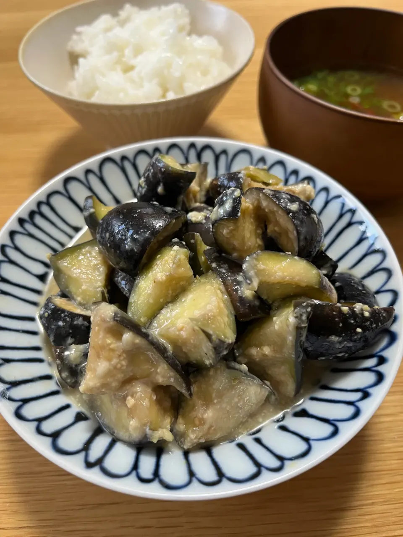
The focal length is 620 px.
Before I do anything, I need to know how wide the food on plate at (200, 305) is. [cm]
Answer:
12.8
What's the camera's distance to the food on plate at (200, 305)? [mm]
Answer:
246
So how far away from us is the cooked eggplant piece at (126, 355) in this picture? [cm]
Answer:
23.4
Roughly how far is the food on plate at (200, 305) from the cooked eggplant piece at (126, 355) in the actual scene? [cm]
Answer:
3.5
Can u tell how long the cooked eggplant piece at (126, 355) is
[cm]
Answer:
4.1
